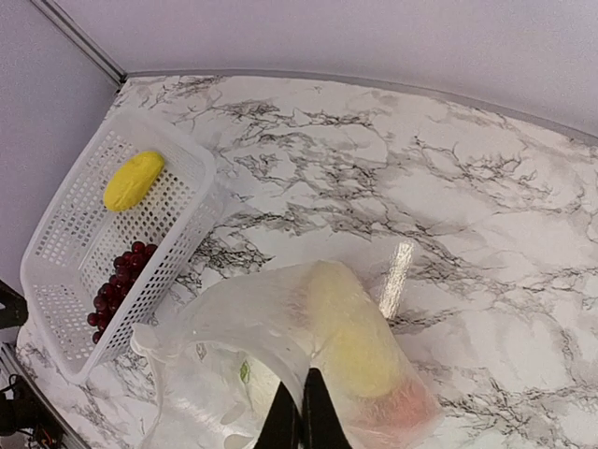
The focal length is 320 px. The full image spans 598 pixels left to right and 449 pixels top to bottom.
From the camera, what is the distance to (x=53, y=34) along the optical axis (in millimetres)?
494

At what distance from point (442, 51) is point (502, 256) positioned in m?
0.268

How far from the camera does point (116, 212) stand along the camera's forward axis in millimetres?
500

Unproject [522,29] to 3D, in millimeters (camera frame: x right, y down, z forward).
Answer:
(265, -220, 256)

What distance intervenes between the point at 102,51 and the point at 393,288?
79.0cm

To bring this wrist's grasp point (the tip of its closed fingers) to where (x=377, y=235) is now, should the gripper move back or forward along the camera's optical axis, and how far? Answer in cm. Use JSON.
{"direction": "forward", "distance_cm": 27.4}

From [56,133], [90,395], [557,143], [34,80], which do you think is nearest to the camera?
[557,143]

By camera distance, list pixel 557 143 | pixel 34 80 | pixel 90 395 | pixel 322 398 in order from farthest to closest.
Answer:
pixel 34 80 → pixel 90 395 → pixel 557 143 → pixel 322 398

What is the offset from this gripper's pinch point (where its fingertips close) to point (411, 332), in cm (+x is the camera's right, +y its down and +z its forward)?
(13.0, 6.9, 22.8)

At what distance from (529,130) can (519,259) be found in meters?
0.182

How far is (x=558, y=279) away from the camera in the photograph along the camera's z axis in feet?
0.929

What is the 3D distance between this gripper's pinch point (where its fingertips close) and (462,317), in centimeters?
29.1

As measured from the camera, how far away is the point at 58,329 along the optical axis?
365mm

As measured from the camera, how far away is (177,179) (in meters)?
0.486

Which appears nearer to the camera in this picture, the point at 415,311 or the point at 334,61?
the point at 415,311

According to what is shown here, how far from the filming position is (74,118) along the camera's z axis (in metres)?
0.617

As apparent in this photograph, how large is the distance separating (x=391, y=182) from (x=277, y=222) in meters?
0.151

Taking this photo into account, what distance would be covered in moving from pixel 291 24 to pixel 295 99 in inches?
4.55

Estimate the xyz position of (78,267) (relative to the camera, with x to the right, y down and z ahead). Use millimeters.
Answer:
(-382, 80, 487)

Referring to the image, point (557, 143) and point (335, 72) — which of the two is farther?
point (335, 72)

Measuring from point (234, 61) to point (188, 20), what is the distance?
0.381 feet

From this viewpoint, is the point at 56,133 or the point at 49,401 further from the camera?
the point at 56,133

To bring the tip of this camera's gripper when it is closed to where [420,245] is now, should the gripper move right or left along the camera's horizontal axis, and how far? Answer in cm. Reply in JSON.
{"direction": "right", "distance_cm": 14.6}

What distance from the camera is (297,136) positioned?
0.443m

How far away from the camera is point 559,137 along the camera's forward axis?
0.328m

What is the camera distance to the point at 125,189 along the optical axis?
1.464 feet

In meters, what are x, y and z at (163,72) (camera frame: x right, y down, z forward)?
(-0.274, -0.319, 0.601)
